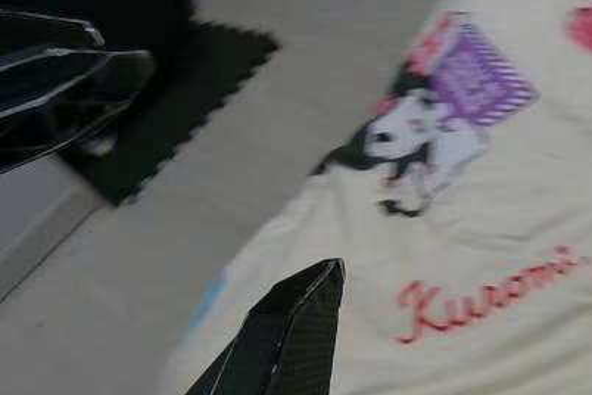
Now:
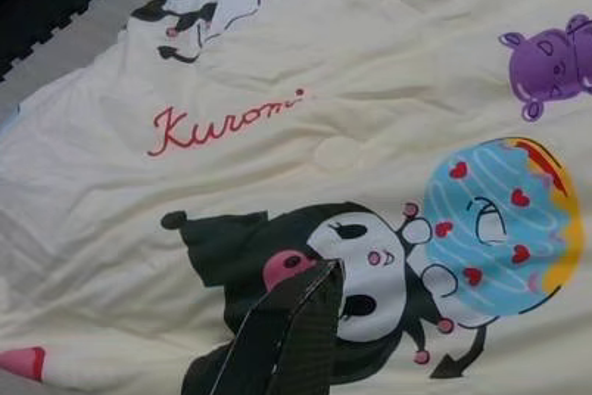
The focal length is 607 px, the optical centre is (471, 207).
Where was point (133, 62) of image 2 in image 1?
[353, 223]
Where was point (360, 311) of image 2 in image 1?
out of view
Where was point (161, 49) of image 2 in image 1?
[383, 204]
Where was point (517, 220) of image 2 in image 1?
out of view
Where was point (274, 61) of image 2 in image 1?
[521, 213]
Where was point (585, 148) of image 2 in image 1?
out of view
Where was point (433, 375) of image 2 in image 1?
out of view
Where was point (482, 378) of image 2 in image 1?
out of view
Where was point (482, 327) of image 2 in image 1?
out of view
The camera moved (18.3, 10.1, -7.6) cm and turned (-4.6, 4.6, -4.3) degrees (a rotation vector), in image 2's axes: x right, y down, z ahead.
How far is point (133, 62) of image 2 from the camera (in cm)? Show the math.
In image 1: (353, 223)
Lens distortion: small
Without the rotation = (353, 223) rotated by (4.6, -4.6, 4.3) degrees = (302, 163)
Shift in x = 302 - 133 = 169 px
Pixels from centre = 302 - 471 = -169 px
Depth = (focal length * move right - pixels from centre * move ahead) / shift = (607 * 18.3 - (-169) * (-7.6)) / 169 = (11108.1 - 1284.4) / 169 = 9823.7 / 169 = 58.1 cm
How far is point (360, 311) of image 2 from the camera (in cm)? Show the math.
In image 1: out of view, so can't triangulate
Depth: about 40.7 cm
